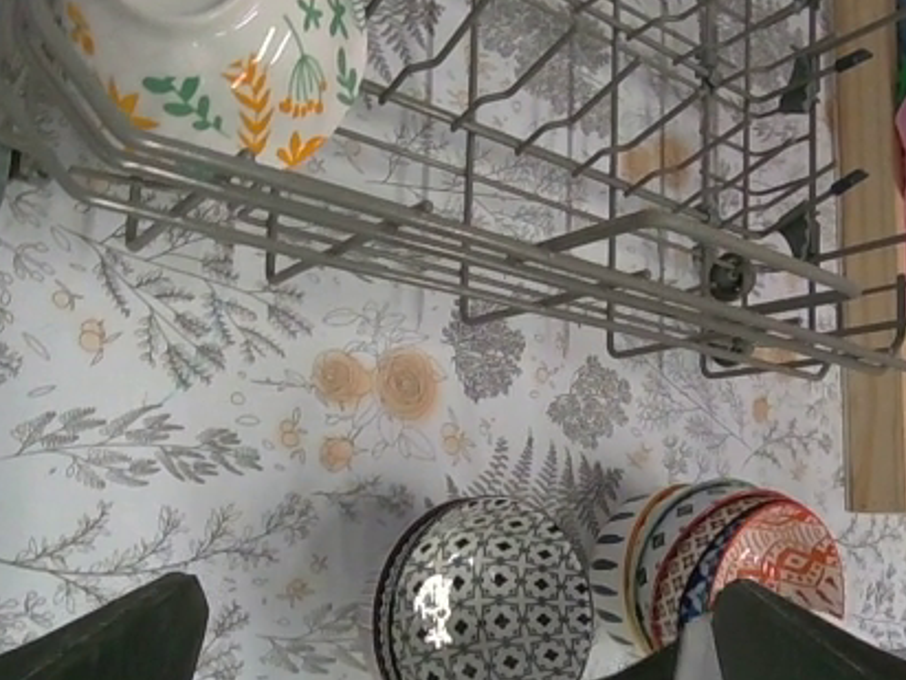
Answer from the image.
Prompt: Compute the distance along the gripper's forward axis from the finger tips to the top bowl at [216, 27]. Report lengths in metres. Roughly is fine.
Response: approx. 0.21 metres

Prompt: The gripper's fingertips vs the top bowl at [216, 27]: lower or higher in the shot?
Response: lower

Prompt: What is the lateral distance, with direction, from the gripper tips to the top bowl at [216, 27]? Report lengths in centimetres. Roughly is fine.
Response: left: 8 centimetres

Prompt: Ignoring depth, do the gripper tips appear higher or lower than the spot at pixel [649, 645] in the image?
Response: higher

